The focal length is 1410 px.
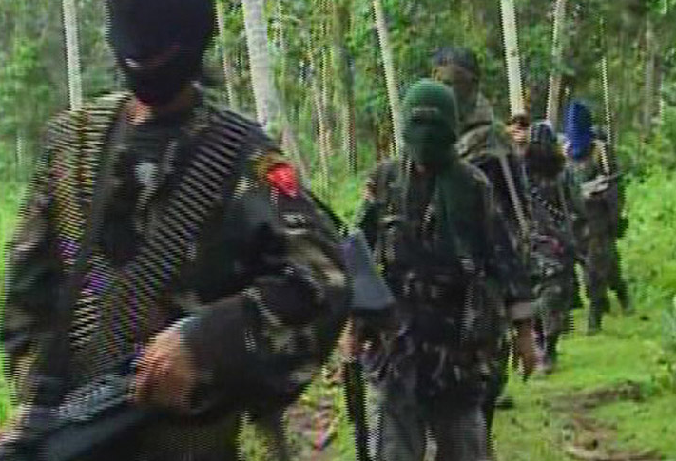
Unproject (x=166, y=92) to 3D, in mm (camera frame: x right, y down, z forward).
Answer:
(-328, -264, 2710)

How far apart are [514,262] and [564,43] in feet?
52.5

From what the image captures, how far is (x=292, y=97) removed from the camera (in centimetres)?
3555

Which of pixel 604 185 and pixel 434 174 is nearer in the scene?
pixel 434 174

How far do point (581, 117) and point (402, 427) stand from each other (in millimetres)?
6073

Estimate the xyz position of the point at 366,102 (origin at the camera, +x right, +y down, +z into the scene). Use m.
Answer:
(0.60, -2.72, 30.01)

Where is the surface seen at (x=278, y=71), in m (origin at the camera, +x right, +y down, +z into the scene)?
(-1.38, -3.66, 32.65)

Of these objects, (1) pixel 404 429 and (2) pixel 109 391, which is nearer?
(2) pixel 109 391

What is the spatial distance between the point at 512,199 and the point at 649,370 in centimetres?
389

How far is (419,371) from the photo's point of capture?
17.0 feet

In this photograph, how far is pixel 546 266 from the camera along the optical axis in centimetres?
881

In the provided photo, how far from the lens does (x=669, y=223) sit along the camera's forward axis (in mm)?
16864

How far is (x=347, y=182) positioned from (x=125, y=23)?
26.5 meters

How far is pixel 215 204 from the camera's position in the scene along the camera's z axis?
265cm

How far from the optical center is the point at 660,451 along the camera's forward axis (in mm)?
7185

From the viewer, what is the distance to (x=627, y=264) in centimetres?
1441

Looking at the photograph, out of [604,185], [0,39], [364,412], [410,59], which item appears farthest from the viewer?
[0,39]

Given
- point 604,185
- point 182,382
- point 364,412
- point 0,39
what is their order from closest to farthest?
1. point 182,382
2. point 364,412
3. point 604,185
4. point 0,39

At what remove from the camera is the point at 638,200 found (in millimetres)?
20156

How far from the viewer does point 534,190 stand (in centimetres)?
839

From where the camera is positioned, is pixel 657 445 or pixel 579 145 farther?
pixel 579 145

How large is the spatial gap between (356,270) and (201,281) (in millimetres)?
1017

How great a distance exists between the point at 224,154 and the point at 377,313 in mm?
984
